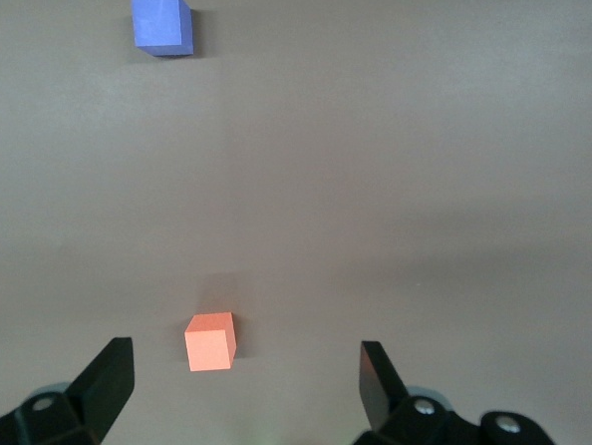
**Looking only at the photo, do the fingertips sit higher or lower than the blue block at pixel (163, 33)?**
lower

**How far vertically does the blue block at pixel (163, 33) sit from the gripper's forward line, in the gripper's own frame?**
up 24cm

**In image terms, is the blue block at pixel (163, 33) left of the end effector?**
yes

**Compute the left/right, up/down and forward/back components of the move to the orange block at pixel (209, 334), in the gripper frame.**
left 8cm, down 17cm, forward 37cm

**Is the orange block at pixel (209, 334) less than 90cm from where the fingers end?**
yes

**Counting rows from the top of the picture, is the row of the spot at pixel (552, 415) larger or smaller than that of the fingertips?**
larger

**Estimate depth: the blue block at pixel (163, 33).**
48cm

